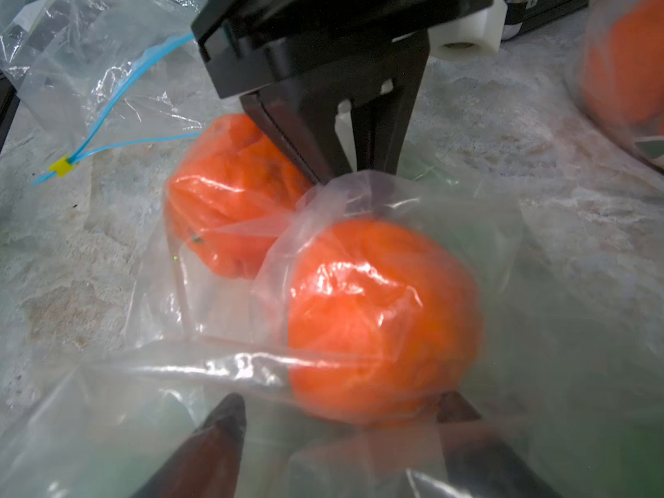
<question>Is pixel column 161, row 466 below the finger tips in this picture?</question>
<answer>yes</answer>
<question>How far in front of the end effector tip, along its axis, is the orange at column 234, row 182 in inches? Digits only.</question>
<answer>2.0</answer>
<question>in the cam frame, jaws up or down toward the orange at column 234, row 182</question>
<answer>up</answer>
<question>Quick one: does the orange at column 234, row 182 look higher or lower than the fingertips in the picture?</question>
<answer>higher</answer>
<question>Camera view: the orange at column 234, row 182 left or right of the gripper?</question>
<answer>left</answer>
